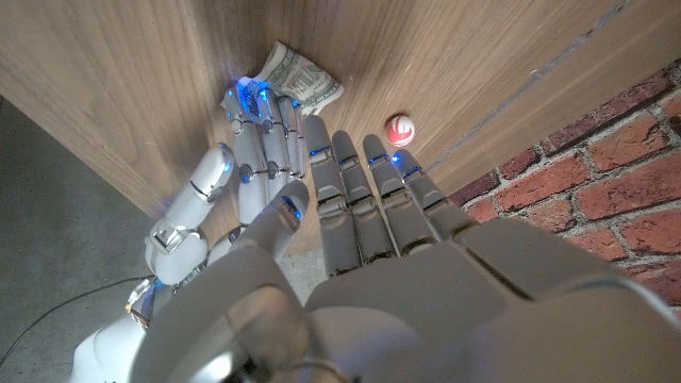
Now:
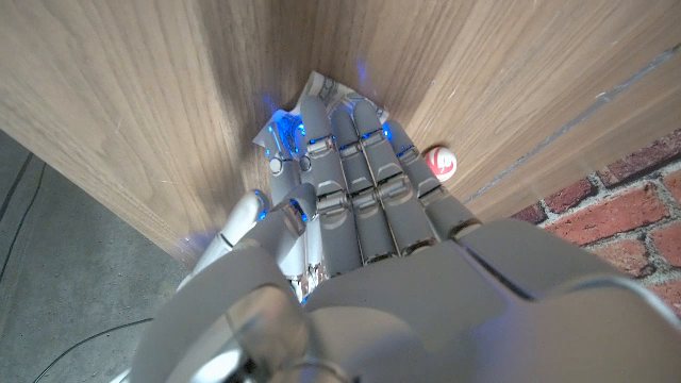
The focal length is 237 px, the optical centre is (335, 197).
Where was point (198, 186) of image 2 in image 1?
[181, 149]
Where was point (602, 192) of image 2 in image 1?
[543, 159]
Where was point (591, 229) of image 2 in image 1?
[533, 192]
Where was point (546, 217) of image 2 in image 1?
[499, 183]
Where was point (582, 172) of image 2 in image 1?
[528, 142]
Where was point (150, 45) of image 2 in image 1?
[139, 14]
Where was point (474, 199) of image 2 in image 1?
[436, 166]
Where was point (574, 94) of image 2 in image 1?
[511, 70]
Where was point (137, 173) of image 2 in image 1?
[123, 135]
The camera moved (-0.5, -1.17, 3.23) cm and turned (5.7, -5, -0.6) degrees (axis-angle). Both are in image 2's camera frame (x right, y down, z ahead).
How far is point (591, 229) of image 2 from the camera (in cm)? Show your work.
Same point in image 1: (533, 192)
Lens distortion: small
Corrected for the turn = (533, 192) rotated by (-5.7, 5, 0.6) degrees = (572, 219)
Parallax in x = 572 − 591 = -19 px
Pixels from centre = 572 − 335 = 237 px
Depth = (focal length × move right − pixels from centre × move ahead) / parallax = (237 × (-0.5) − 237 × 3.23) / (-19) = (-118.5 − 765.51) / (-19) = -884.01 / (-19) = 46.5 cm
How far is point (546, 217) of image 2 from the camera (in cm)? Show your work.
Same point in image 1: (499, 183)
Lens distortion: small
Corrected for the turn = (499, 183) rotated by (-5.7, 5, 0.6) degrees = (532, 208)
Parallax in x = 532 − 546 = -14 px
Pixels from centre = 532 − 335 = 197 px
Depth = (focal length × move right − pixels from centre × move ahead) / parallax = (237 × (-0.5) − 197 × 3.23) / (-14) = (-118.5 − 636.31) / (-14) = -754.81 / (-14) = 53.9 cm
